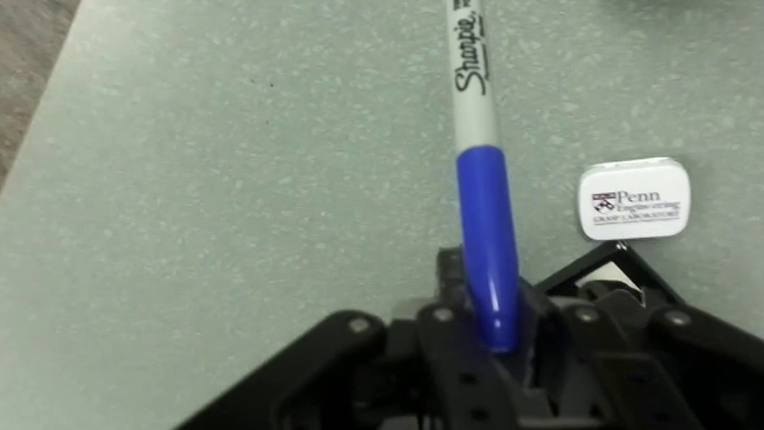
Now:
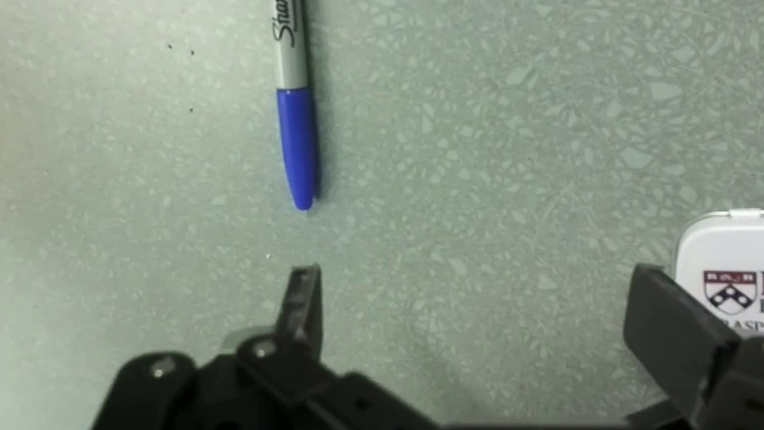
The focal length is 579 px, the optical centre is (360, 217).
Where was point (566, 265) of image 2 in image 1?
[520, 197]
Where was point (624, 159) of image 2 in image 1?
[551, 140]
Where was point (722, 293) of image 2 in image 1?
[601, 204]
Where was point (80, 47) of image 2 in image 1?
[168, 80]
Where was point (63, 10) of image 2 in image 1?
[155, 55]
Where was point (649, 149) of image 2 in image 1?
[563, 135]
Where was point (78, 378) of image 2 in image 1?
[132, 327]
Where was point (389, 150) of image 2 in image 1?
[415, 142]
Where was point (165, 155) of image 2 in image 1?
[241, 152]
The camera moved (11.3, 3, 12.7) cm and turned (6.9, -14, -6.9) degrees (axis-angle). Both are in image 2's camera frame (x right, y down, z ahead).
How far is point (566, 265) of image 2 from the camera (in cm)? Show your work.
Same point in image 1: (520, 197)
Lens distortion: small
Without the rotation = (520, 197) rotated by (-6.9, 14, 6.9) degrees = (685, 299)
Parallax in x = 685 - 566 = 119 px
Pixels from centre = 685 - 360 = 325 px
Depth = (focal length * move right - pixels from centre * move ahead) / parallax = (579 * 11.3 - 325 * 12.7) / 119 = (6542.7 - 4127.5) / 119 = 2415.2 / 119 = 20.3 cm
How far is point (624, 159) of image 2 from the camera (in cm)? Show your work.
Same point in image 1: (551, 140)
Lens distortion: small
Without the rotation = (551, 140) rotated by (-6.9, 14, 6.9) degrees = (728, 241)
Parallax in x = 728 - 624 = 104 px
Pixels from centre = 728 - 360 = 368 px
Depth = (focal length * move right - pixels from centre * move ahead) / parallax = (579 * 11.3 - 368 * 12.7) / 104 = (6542.7 - 4673.6) / 104 = 1869.1 / 104 = 18.0 cm
